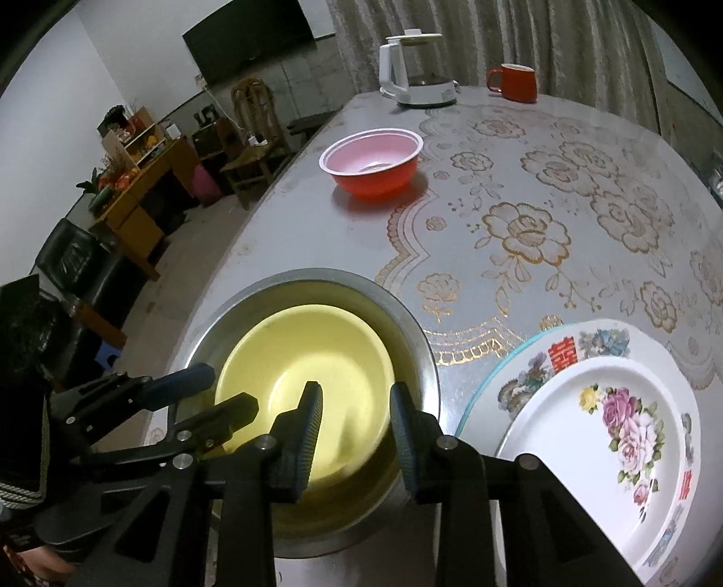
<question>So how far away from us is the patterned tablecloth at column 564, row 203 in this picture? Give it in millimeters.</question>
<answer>Estimated at 226 mm.</answer>
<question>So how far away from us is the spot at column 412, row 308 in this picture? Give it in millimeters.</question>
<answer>Estimated at 211 mm.</answer>
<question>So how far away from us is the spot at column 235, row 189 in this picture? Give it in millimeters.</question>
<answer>Estimated at 1858 mm.</answer>
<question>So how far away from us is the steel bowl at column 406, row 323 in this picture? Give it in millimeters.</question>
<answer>Estimated at 144 mm.</answer>
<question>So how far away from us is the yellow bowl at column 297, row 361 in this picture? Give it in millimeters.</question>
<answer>Estimated at 202 mm.</answer>
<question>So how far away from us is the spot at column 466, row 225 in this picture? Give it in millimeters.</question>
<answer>Estimated at 242 mm.</answer>
